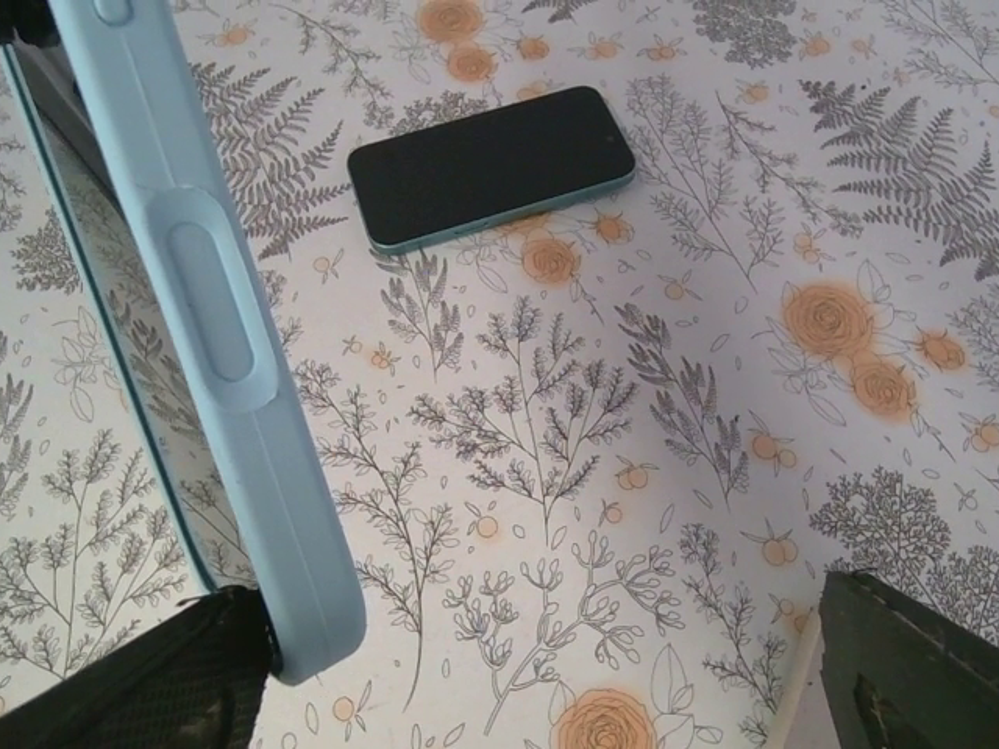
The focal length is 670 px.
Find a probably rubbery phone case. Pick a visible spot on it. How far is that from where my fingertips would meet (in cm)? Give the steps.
Where the fingertips would meet: pixel (551, 619), depth ≈ 9.5 cm
Probably rubbery phone case: pixel (174, 149), depth ≈ 7.6 cm
Ahead = object depth - fingertip depth = 7.6 - 9.5 = -1.9 cm
Right of the fingertips ≈ -4.4 cm
Down from the fingertips ≈ -6.0 cm
Straight-line distance = √(ahead² + right² + down²) = √((-1.9)² + (-4.4)² + (-6.0)²) = 7.7 cm
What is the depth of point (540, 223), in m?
0.352
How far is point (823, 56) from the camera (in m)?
0.405
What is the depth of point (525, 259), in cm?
34.3
